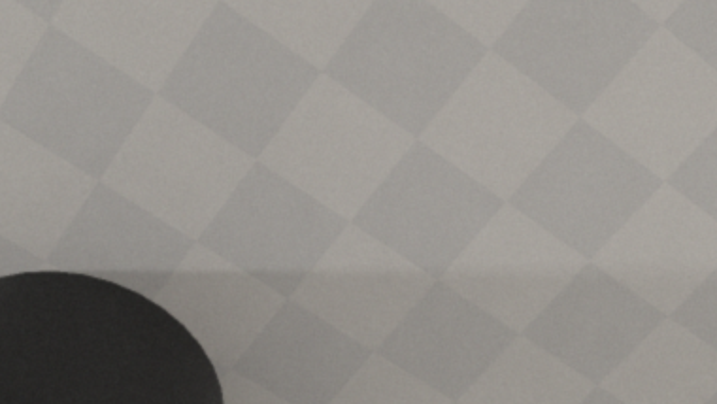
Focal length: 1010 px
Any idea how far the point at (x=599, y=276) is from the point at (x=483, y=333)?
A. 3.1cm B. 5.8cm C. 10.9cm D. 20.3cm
A.
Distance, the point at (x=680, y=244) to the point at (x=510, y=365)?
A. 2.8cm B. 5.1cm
B.
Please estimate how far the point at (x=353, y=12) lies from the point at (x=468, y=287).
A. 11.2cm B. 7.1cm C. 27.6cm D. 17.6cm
B.
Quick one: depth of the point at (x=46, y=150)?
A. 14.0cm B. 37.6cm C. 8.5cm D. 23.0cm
D.
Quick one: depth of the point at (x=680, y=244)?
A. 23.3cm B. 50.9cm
A.
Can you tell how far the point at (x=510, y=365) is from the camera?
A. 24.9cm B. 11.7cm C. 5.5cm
A.
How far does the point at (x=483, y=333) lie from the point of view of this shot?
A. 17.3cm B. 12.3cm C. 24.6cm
C.
